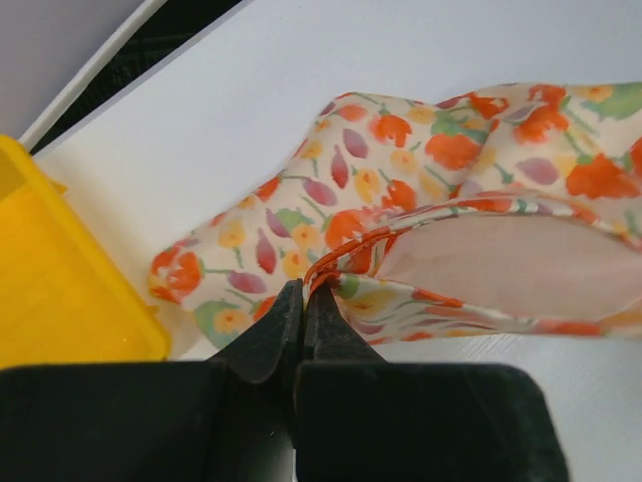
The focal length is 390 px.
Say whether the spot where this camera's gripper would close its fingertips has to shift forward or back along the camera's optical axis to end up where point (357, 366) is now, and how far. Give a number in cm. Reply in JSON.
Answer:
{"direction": "back", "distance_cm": 11.7}

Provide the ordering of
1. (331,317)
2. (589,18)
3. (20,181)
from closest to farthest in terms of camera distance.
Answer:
(331,317) < (20,181) < (589,18)

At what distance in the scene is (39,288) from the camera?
1.161 ft

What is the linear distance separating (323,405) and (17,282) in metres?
0.433

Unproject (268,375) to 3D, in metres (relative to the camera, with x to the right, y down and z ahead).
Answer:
(-0.009, 0.022, 0.063)

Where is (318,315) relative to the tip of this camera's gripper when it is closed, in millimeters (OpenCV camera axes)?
(4, 3, -47)

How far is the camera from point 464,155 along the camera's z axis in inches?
15.14

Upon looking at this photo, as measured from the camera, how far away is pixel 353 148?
0.377 meters

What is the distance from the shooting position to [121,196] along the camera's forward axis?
0.377 m

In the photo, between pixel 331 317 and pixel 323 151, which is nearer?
pixel 331 317

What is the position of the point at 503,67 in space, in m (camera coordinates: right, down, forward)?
(0.187, -0.184, 0.403)

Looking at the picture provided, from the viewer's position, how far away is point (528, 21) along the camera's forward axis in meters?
0.411

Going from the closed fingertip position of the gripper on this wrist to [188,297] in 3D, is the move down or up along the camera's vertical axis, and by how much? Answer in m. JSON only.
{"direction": "down", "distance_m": 0.033}

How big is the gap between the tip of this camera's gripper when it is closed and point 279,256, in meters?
0.205

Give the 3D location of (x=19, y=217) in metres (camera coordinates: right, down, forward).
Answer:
(-0.291, -0.024, 0.362)

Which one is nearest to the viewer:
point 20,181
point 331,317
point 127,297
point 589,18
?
point 331,317

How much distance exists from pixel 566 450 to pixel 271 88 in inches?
17.71

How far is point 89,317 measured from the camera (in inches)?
13.83

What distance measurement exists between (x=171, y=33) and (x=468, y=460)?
0.471 m

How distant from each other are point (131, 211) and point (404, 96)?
0.296 meters

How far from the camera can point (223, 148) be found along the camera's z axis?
1.261 feet

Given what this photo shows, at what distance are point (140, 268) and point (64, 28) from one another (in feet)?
0.718

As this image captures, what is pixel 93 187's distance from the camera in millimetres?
377

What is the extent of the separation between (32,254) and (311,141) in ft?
0.936

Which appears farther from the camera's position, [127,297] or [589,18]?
[589,18]

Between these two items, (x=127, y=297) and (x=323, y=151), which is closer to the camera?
(x=127, y=297)

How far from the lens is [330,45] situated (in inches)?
15.77
